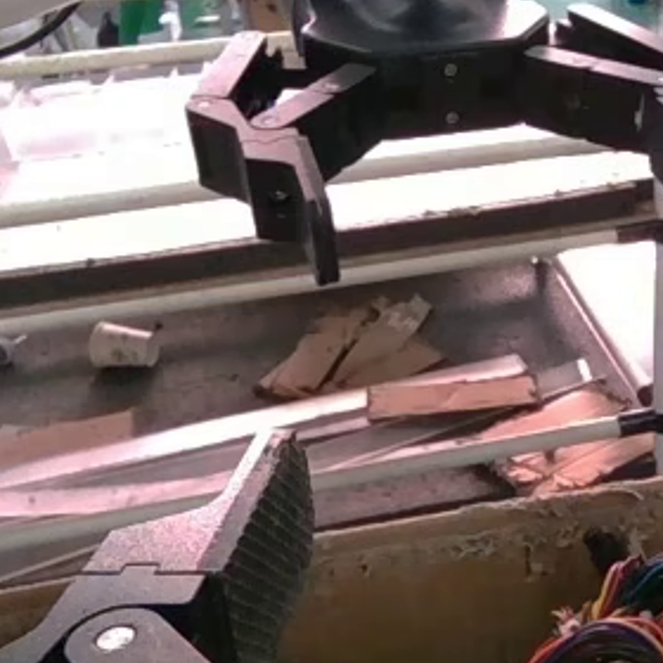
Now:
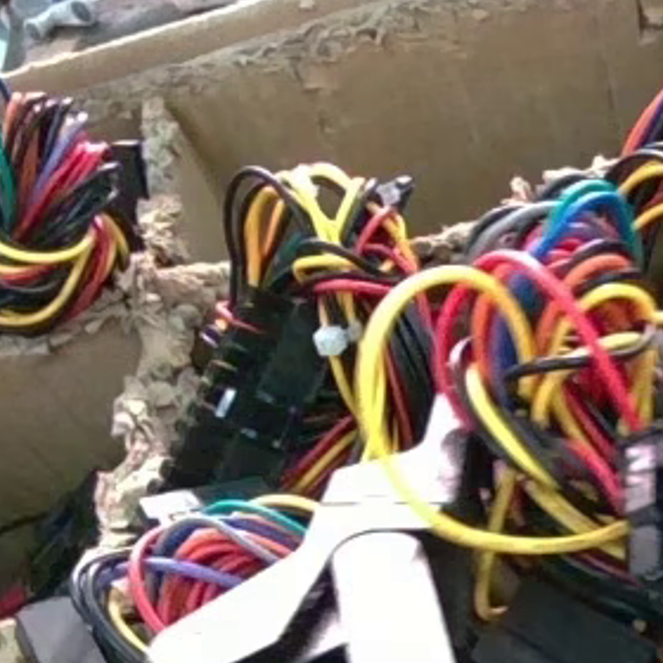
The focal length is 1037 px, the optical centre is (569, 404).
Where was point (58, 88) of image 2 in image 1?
hidden
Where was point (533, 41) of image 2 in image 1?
[462, 578]
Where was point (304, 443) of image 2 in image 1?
out of view
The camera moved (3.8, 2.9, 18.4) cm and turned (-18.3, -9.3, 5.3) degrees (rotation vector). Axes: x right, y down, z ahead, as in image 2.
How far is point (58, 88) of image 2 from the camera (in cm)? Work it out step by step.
In image 1: hidden, so can't triangulate
Depth ≈ 28.0 cm
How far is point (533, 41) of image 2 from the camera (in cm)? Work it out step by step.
In image 1: (462, 578)
Lens distortion: small
Without the rotation = (462, 578) rotated by (18.3, 9.3, -5.3) degrees = (633, 245)
Disparity in y = 245 − 41 = 204 px
Pixels from centre = 245 − 404 = -159 px
Depth = (focal length × move down − pixels from centre × move ahead) / disparity = (1037 × 2.9 − (-159) × 18.4) / 204 = (3007.3 − (-2925.6)) / 204 = 5932.9 / 204 = 29.1 cm
